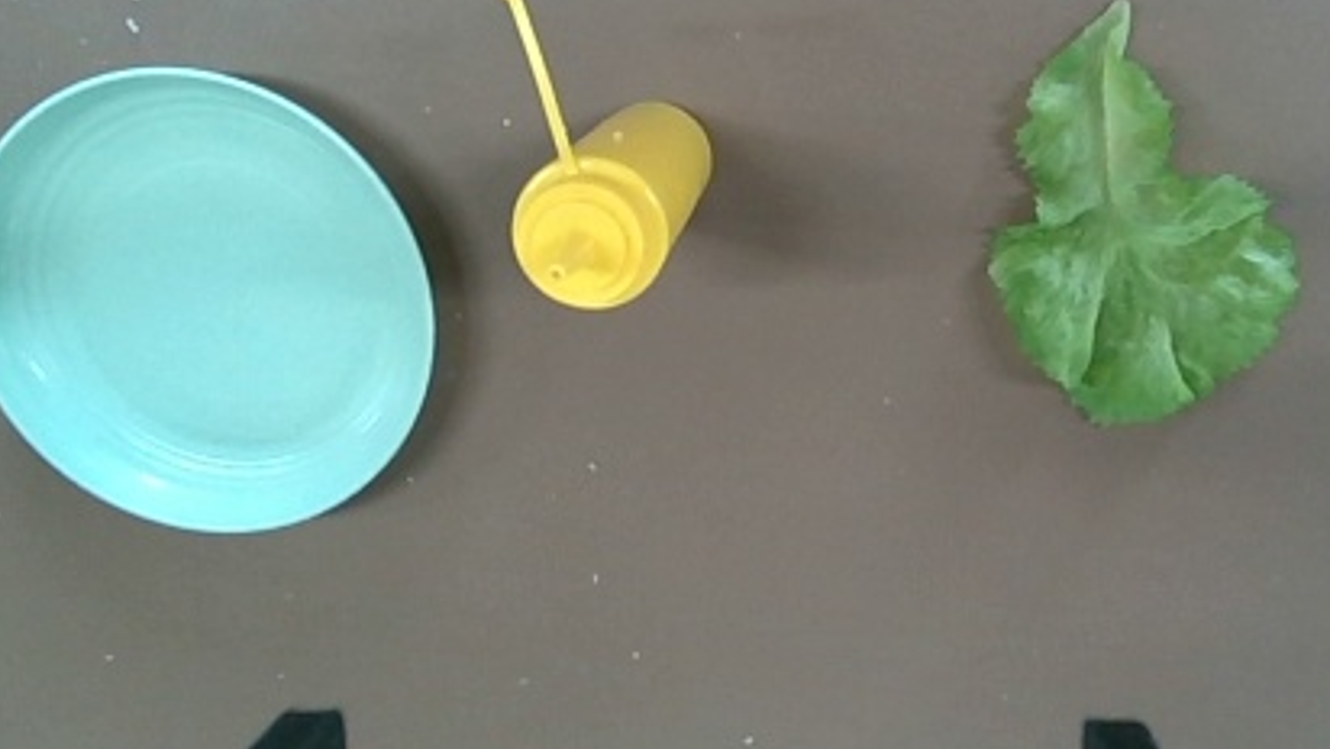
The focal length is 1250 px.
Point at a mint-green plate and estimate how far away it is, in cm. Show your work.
Pixel: (188, 272)
Endpoints: (18, 123), (372, 477)
Size in the image = √((372 - 18)² + (477 - 123)²) = 501 px
Real size ≈ 19.8 cm
Distance from the camera = focal length × real size / size in the image = 1250 × 19.8 / 501 = 49.4 cm
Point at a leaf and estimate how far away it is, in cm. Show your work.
Pixel: (1147, 285)
Endpoints: (1031, 114), (1221, 379)
Size in the image = √((1221 - 1031)² + (379 - 114)²) = 326 px
Real size ≈ 14.0 cm
Distance from the camera = focal length × real size / size in the image = 1250 × 14.0 / 326 = 53.7 cm
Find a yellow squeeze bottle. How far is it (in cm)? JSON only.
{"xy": [602, 208], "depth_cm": 36.3}
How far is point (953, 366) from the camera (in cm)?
53.5
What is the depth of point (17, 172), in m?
0.501
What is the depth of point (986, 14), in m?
0.496
